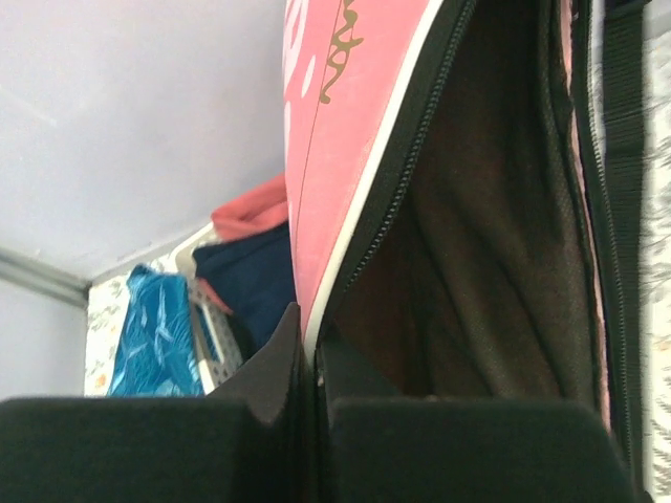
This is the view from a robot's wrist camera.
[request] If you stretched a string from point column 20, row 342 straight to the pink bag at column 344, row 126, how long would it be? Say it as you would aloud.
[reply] sixty-four centimetres
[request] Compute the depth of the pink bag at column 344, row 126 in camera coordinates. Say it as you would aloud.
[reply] eleven centimetres
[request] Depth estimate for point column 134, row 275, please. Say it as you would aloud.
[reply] forty-eight centimetres
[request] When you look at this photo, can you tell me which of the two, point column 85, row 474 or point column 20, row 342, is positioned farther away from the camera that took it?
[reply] point column 20, row 342
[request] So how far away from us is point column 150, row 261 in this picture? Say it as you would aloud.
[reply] sixty-five centimetres
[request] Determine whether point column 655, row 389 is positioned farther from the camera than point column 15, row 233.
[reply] no
